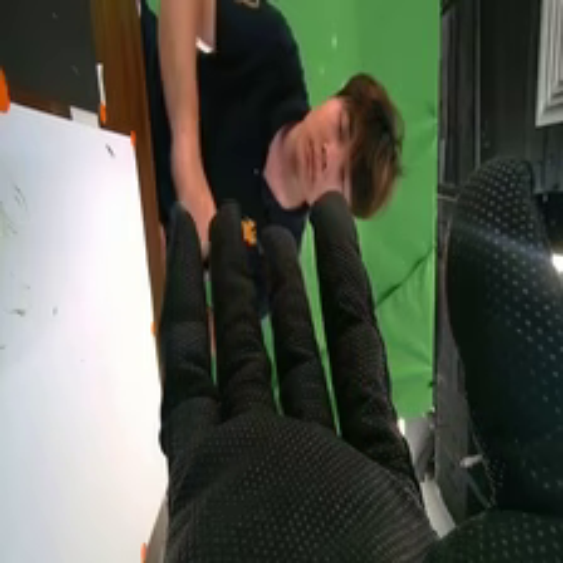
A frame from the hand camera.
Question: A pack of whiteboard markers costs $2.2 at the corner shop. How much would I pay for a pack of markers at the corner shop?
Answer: A pack of markers costs $2.2.

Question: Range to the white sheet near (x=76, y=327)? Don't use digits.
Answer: Two hundred fifty millimetres.

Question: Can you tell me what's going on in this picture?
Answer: A sideways view shows a black-gloved hand reaching out in front of a person in a dark short-sleeved top, with a green backdrop behind them and a white surface off to the left.

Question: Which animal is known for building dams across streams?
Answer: The beaver is known for building dams.

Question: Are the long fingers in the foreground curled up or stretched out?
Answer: They are stretched out.

